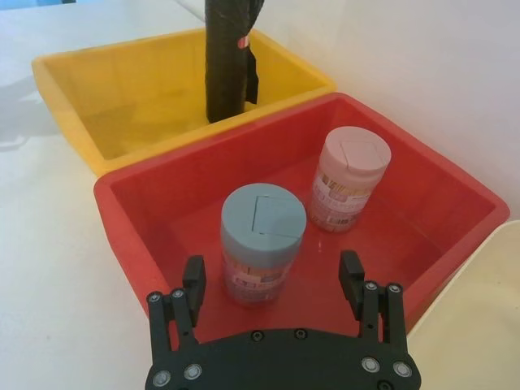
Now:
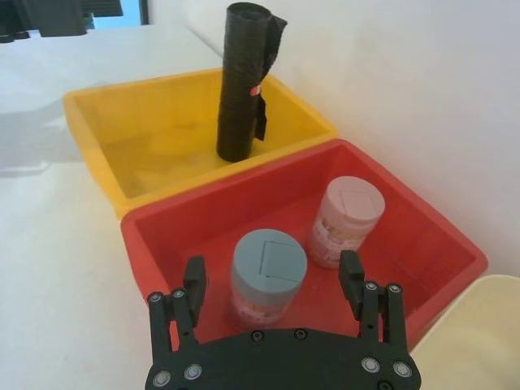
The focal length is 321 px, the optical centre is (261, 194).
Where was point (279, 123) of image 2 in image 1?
[273, 83]
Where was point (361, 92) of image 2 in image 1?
[360, 40]
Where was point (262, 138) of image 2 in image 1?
[254, 101]
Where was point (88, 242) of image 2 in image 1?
[72, 216]
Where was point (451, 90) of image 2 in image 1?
[460, 24]
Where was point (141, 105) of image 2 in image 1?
[122, 69]
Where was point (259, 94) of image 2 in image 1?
[248, 47]
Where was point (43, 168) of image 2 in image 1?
[21, 143]
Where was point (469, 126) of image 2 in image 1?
[482, 64]
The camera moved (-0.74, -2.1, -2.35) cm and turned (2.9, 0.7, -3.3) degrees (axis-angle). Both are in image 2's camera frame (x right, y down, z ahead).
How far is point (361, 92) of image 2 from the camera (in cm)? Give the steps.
Match in image 1: (360, 40)
Lens distortion: small
Corrected for the turn = (360, 40) rotated by (-2.9, -0.7, 3.3) degrees = (362, 66)
Shift in y = 66 - 92 = -26 px
Pixels from centre = 66 - 194 = -128 px
Depth = (focal length · move down - pixels from centre · move ahead) / shift = (321 · (-2.1) - (-128) · (-2.35)) / (-26) = (-674.1 - 300.8) / (-26) = -974.9 / (-26) = 37.5 cm
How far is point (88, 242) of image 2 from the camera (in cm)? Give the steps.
Match in image 1: (72, 216)
Lens distortion: small
Corrected for the turn = (72, 216) rotated by (-2.9, -0.7, 3.3) degrees = (64, 221)
Shift in x = 64 - 88 = -24 px
Pixels from centre = 64 - 261 = -197 px
Depth = (focal length · move right - pixels from centre · move ahead) / shift = (321 · (-0.74) - (-197) · (-2.35)) / (-24) = (-237.54 - 462.95) / (-24) = -700.49 / (-24) = 29.2 cm
